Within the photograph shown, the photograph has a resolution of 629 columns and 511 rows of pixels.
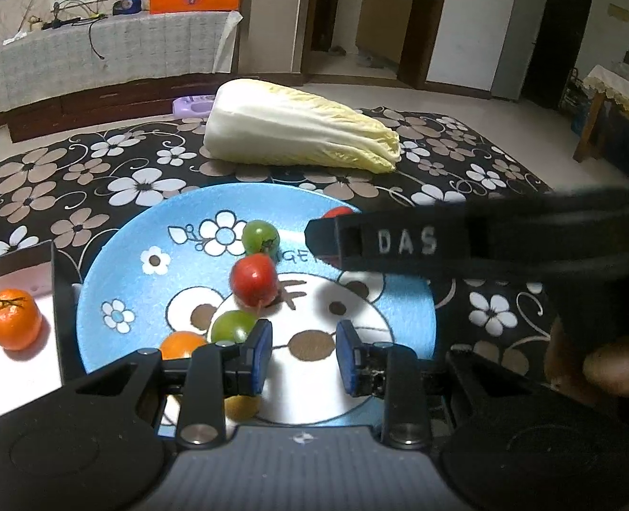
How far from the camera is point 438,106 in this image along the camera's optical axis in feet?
7.196

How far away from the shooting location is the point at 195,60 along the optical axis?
1372 millimetres

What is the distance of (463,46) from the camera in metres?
2.241

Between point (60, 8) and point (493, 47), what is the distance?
3102 millimetres

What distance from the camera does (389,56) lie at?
2736mm

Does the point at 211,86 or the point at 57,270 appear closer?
the point at 57,270

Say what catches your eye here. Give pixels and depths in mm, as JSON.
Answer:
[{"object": "blue cartoon plate", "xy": [134, 290], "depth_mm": 203}, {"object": "napa cabbage", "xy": [300, 129], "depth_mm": 318}]

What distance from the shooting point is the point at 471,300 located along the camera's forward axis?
255mm

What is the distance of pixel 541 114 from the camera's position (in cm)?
287.4

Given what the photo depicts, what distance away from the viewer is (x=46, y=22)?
3.785ft

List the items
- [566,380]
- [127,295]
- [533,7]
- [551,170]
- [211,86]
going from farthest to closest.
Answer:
[533,7], [551,170], [211,86], [127,295], [566,380]

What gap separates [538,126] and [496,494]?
3.269 metres

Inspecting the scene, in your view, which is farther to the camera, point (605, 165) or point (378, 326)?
point (605, 165)

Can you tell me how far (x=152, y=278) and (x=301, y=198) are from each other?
123 millimetres

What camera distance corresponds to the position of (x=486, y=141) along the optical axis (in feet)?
1.706

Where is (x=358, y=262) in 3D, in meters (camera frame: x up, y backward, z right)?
(-0.002, -0.116, 0.014)

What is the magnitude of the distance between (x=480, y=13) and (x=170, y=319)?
2.990m

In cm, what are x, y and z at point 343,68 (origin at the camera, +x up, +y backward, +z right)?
(149.8, -255.9, 23.8)
